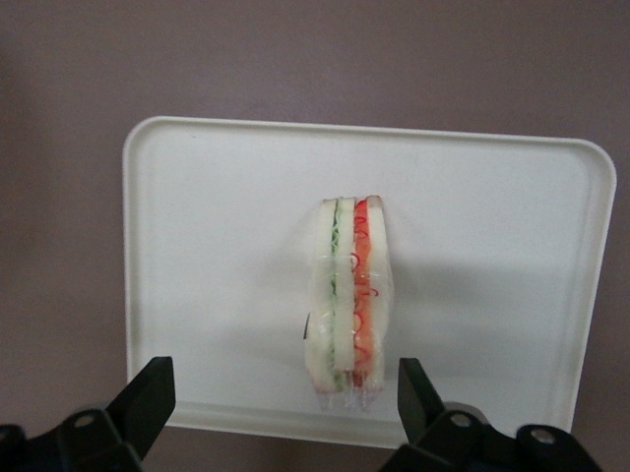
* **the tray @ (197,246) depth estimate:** 314 mm
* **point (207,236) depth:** 312 mm
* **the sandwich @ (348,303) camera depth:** 237 mm
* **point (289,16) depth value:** 282 mm
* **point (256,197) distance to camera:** 304 mm
